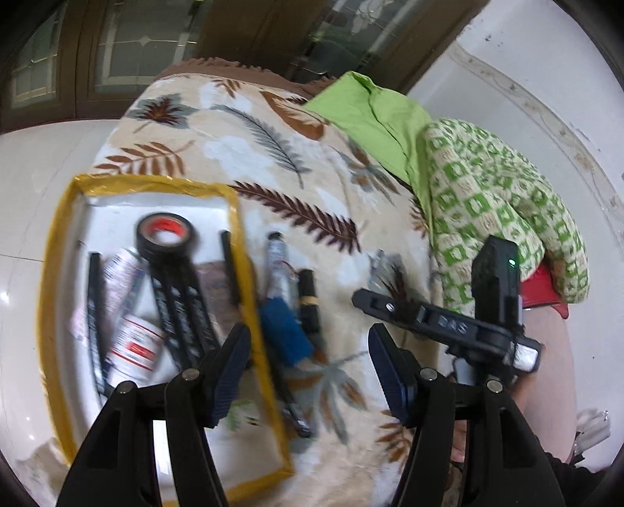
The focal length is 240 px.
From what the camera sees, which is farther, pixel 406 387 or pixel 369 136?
pixel 369 136

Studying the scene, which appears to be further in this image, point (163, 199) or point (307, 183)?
point (307, 183)

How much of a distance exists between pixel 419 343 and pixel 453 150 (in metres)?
0.362

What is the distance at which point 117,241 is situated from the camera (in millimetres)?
184

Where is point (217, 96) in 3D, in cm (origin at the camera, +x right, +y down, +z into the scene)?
(-18.6, -33.8, 37.2)

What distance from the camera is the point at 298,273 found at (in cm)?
27.6

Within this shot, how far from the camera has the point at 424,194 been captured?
1.465ft

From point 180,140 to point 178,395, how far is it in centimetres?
34.4

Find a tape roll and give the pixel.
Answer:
(166, 236)

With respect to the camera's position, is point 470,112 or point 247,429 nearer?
point 247,429

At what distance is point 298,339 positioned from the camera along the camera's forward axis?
230 mm

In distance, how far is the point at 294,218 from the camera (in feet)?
1.037

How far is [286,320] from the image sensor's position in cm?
23.0

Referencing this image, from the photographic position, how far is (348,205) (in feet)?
1.227

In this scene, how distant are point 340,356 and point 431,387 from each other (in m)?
0.203

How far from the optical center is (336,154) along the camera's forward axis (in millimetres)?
429

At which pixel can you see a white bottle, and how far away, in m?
[135, 345], 0.135 m

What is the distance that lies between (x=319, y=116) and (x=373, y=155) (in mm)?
142

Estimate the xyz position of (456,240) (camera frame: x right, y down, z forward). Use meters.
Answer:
(0.278, -0.045, 0.392)
